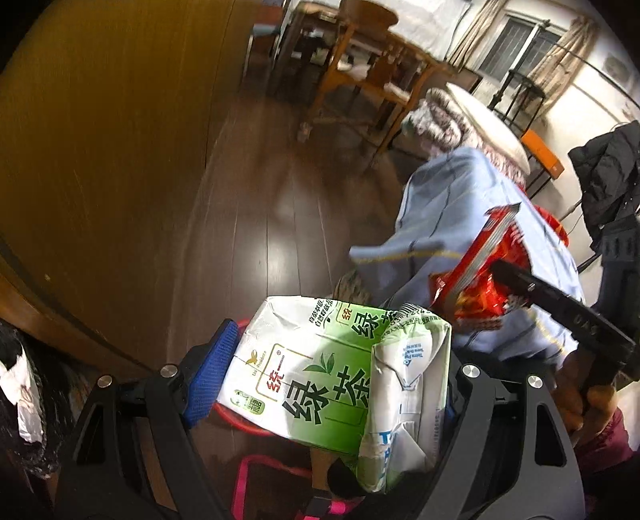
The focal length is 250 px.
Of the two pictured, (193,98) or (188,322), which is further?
(188,322)

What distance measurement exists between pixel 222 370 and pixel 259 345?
2.0 cm

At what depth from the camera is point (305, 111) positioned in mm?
1391

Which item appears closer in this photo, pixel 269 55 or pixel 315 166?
pixel 315 166

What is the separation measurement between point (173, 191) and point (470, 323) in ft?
1.587

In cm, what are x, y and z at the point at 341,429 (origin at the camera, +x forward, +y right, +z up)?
(7.9, 0.8, -6.7)

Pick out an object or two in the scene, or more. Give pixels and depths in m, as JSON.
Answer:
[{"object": "red basket", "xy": [244, 424], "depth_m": 0.316}, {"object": "wrapper", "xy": [479, 276], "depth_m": 0.134}]

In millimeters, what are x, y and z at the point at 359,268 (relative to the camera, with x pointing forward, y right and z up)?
(331, 51, -16)

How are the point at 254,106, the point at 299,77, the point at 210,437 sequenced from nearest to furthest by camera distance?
the point at 210,437, the point at 254,106, the point at 299,77

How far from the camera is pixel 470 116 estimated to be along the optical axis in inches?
35.14

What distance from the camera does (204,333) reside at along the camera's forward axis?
53.6 cm

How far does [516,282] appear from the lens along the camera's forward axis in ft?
0.427

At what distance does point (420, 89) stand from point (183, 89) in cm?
100.7

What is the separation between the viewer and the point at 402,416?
2.55 inches

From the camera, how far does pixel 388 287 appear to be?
291mm

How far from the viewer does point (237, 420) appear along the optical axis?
12.41 inches

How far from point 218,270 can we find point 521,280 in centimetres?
66.5

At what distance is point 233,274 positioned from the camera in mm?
653
